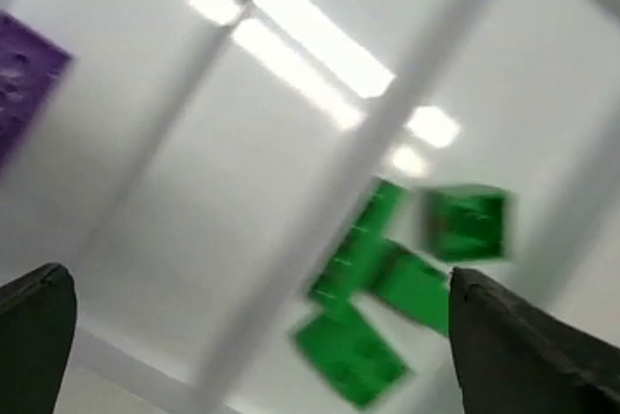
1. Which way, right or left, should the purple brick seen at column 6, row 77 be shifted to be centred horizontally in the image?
right
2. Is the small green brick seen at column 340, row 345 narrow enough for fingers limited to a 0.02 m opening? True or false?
false
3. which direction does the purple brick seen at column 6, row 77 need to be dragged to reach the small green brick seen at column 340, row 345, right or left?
right
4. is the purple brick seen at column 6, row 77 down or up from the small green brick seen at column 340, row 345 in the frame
up
